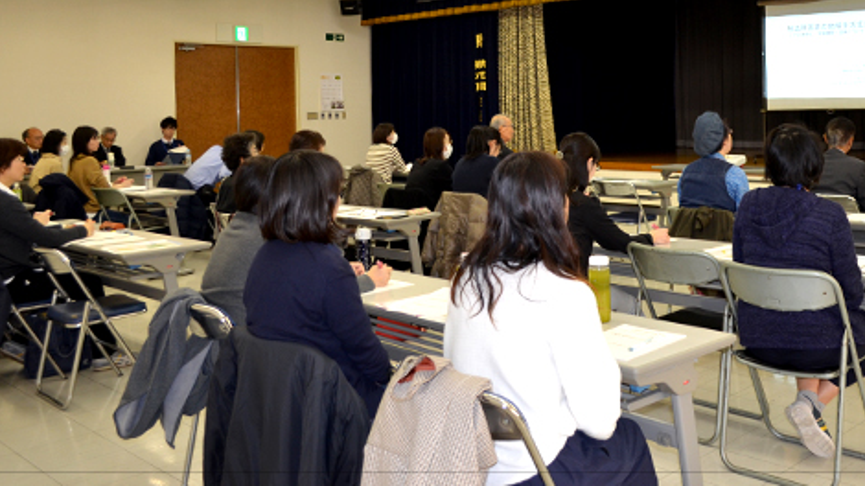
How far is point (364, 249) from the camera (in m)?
3.252
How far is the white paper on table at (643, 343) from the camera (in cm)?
227.1
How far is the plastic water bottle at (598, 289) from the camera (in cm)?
236.3
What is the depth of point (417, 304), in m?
2.666
